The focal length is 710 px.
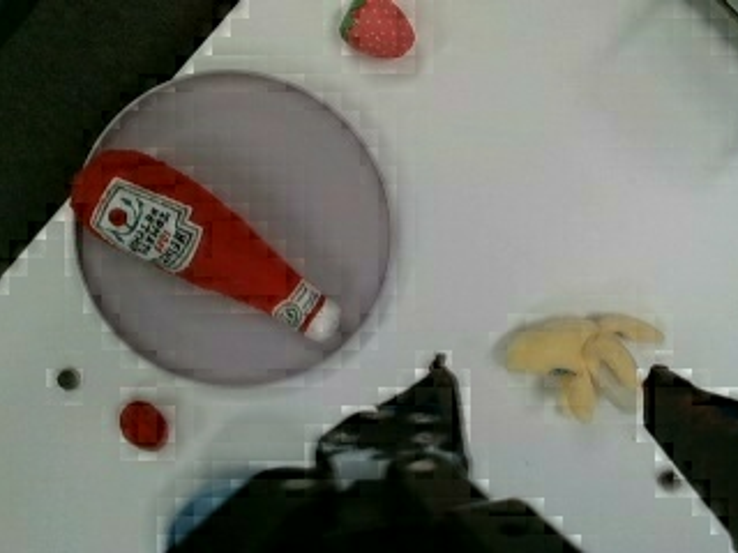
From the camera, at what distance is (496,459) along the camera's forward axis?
1.898 ft

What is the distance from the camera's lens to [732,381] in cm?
56.8

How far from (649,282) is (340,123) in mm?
285

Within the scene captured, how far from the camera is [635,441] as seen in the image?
57.2 cm

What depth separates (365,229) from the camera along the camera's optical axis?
1.915 ft

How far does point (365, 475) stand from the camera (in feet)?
0.37

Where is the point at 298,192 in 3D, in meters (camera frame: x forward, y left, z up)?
(0.583, 0.057, 0.069)

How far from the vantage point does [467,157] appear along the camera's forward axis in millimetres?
579

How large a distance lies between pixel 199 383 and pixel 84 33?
964 millimetres

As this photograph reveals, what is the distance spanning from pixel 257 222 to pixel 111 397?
0.604ft

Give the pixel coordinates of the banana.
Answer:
(586, 351)

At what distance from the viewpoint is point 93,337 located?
59.4cm

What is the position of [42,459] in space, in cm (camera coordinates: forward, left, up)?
(59.7, 26.2, -14.8)

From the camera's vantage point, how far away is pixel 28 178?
1336 mm

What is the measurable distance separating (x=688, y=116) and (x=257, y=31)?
359 mm
